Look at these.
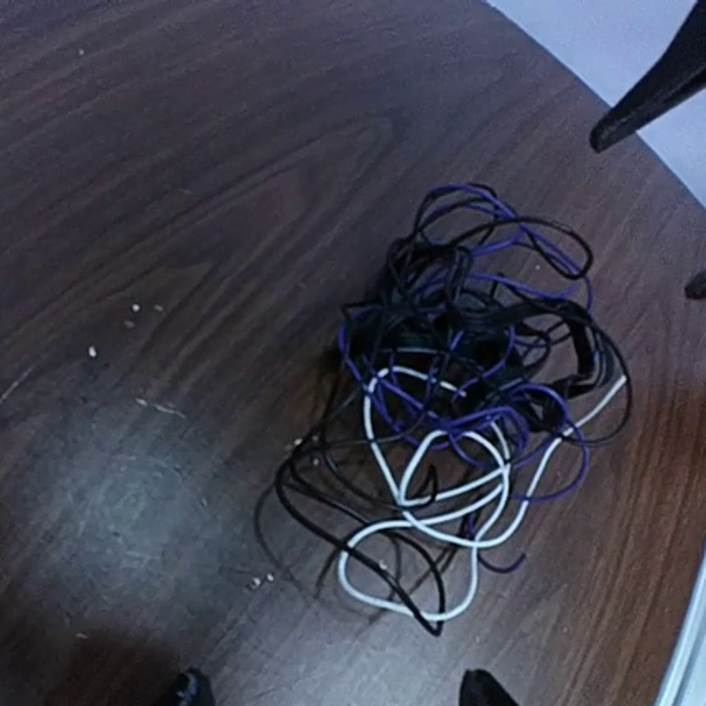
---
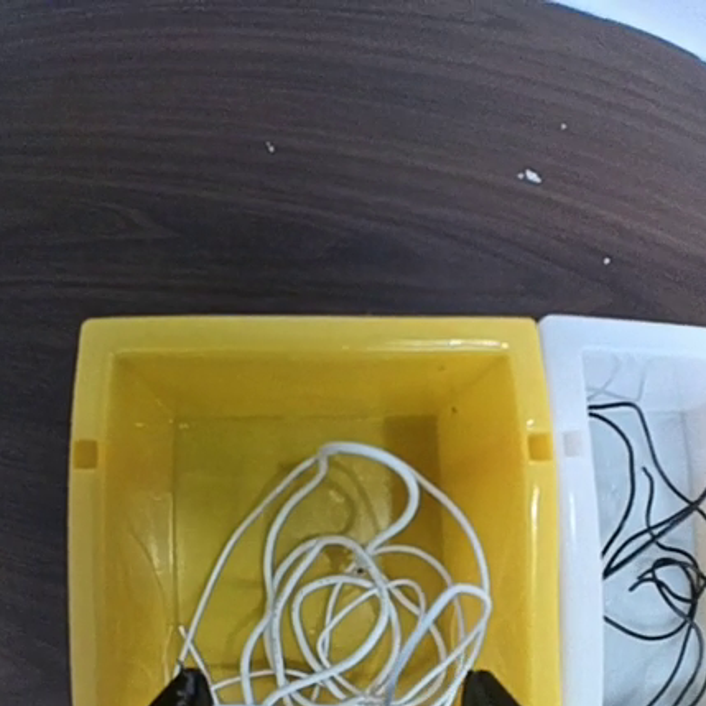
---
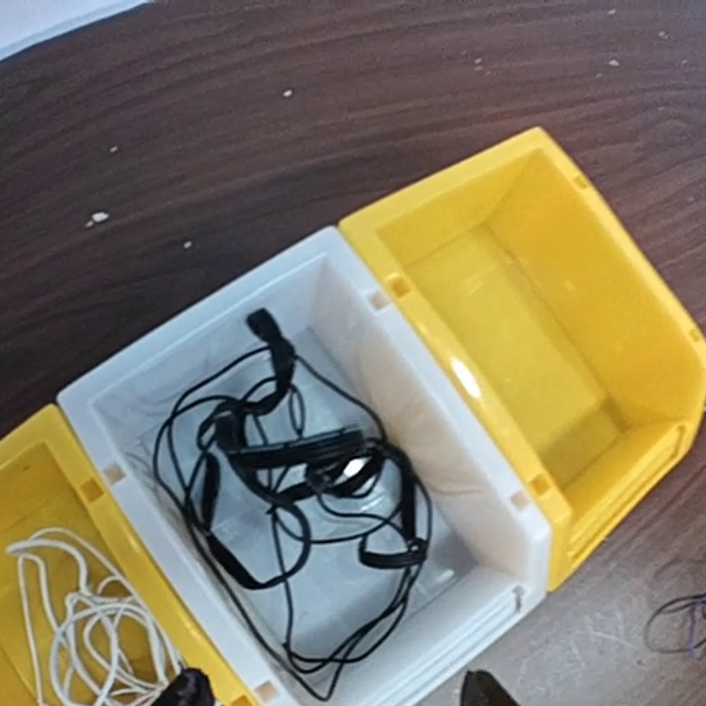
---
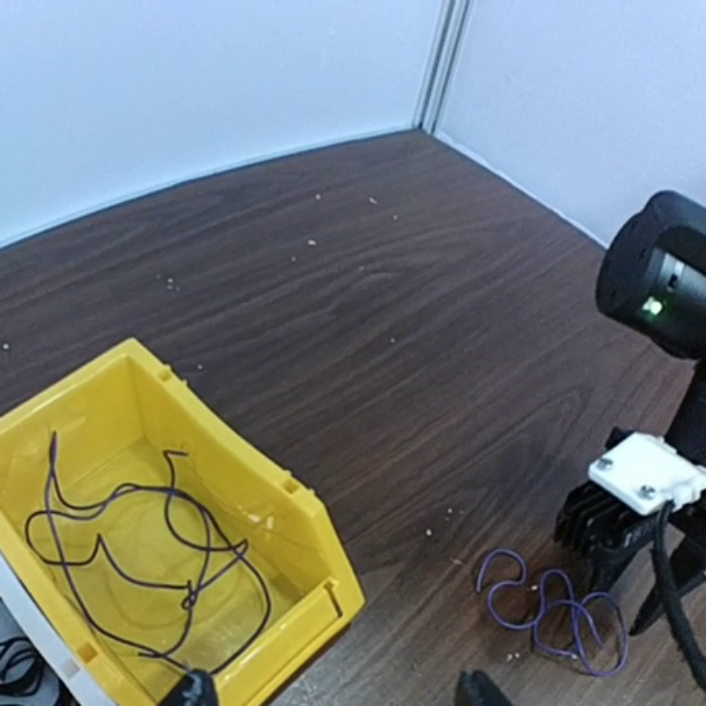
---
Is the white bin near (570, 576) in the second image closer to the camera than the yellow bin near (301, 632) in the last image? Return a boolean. true
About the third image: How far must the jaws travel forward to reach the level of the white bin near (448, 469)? 12.7 centimeters
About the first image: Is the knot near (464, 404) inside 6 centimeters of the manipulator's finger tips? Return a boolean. false
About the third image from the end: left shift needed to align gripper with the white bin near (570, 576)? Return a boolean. false
